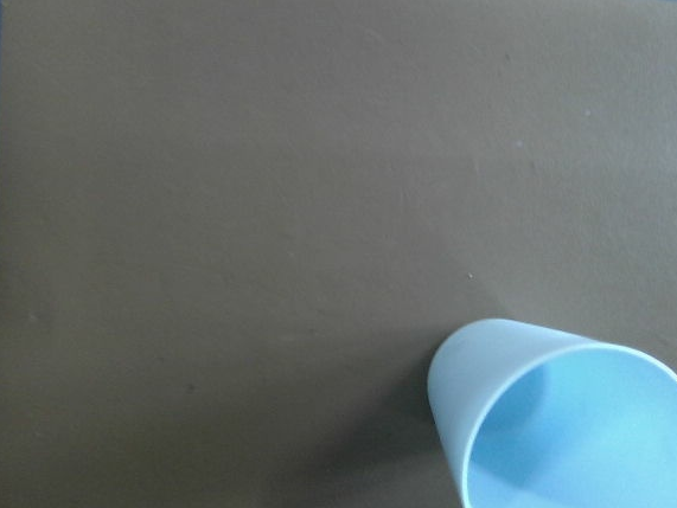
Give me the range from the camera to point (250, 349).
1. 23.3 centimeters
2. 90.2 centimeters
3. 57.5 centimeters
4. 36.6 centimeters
1
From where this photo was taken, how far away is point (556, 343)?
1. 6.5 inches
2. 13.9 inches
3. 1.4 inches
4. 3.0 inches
1
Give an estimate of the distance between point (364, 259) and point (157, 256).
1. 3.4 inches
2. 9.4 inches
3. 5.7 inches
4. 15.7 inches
1
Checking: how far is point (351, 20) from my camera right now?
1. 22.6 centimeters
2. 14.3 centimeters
1
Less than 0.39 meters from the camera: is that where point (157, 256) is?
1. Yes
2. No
1
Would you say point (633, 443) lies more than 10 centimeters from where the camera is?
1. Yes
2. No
1
